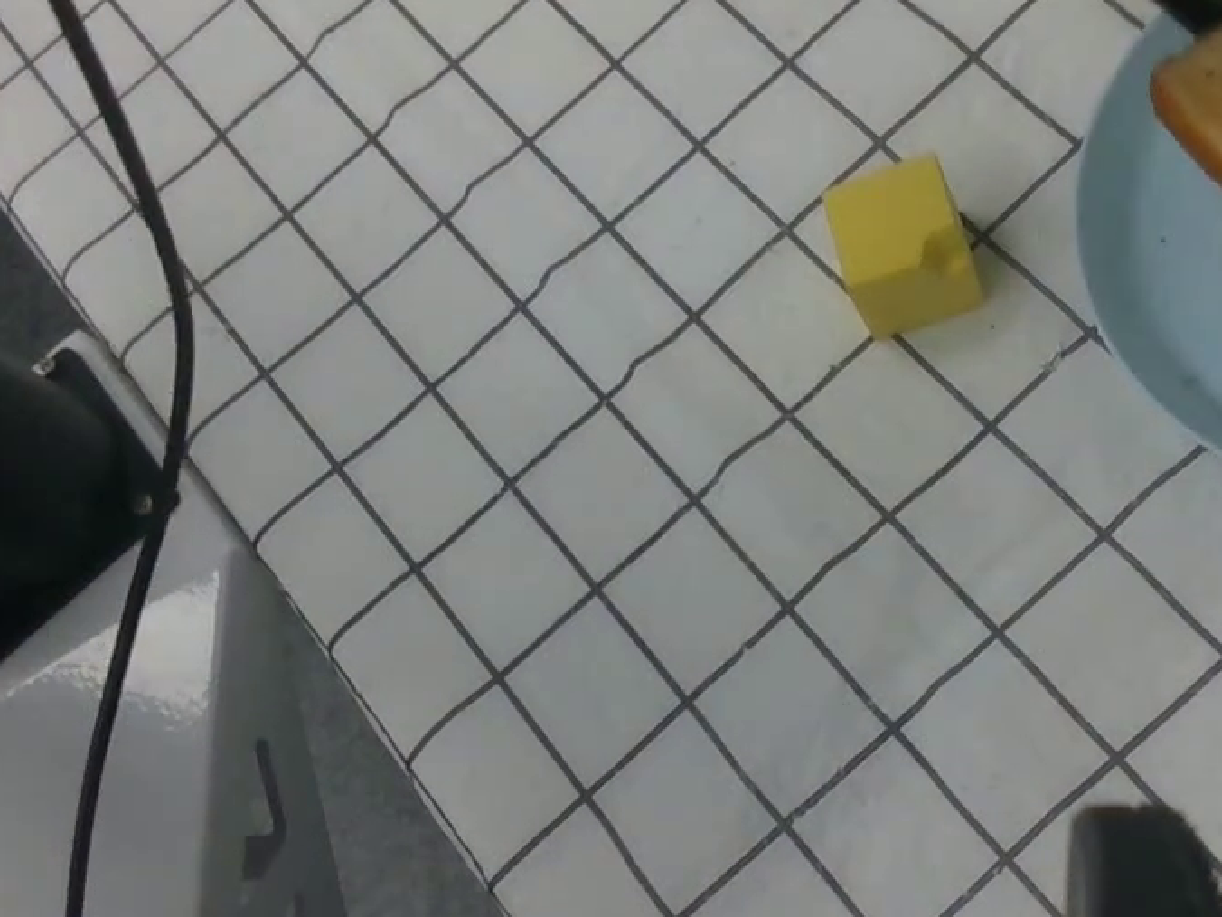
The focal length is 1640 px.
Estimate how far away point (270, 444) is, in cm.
54.9
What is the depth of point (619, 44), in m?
0.561
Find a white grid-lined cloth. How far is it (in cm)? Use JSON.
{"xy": [792, 599], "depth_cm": 47.6}
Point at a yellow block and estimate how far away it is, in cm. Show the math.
Pixel: (906, 261)
Endpoints: (876, 172), (927, 325)
Size in pixels = √((927 − 876)² + (325 − 172)²) = 161 px
Physical size ≈ 4.7 cm
Distance from the camera = focal length × physical size ÷ size in pixels = 1640 × 4.7 ÷ 161 = 47.9 cm
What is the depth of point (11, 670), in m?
0.539
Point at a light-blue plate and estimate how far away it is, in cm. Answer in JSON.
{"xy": [1219, 328], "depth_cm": 46.2}
